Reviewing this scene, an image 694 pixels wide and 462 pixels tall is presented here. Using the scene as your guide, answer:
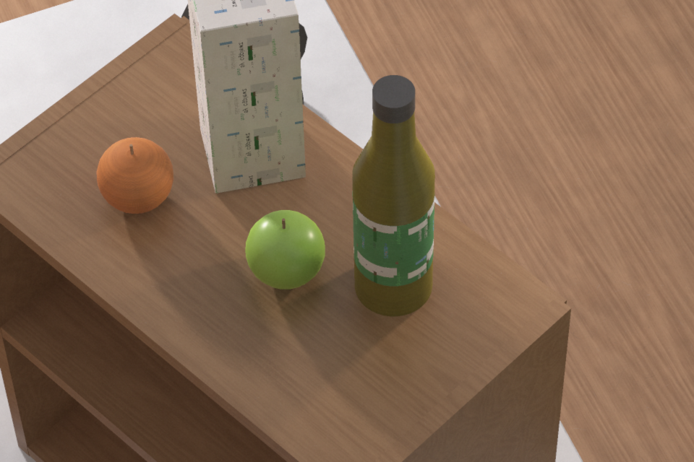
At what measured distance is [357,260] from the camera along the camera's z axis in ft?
6.027

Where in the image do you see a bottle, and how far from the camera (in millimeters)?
(393, 206), 1755 millimeters

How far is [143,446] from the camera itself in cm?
202.9

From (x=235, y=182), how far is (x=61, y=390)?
403 mm

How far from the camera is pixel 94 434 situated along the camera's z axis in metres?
2.267

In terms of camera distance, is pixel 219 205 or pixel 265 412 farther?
pixel 219 205

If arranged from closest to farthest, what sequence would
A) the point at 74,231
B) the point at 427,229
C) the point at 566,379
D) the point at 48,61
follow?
the point at 427,229 < the point at 74,231 < the point at 48,61 < the point at 566,379

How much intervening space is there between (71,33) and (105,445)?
524mm

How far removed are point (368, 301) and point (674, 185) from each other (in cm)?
158.2

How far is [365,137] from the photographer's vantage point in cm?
249.3

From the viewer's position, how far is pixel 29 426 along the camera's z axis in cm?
224.0

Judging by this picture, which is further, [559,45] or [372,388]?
[559,45]

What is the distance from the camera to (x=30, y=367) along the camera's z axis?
2.180 metres

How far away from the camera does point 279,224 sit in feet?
6.070

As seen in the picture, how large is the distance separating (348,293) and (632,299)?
1.437 metres

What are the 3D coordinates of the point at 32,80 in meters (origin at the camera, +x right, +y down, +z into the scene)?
(-0.327, -0.156, 2.545)

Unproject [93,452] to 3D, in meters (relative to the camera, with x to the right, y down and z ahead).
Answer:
(-0.233, 0.205, 2.255)

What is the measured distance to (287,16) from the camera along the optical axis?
1791 millimetres
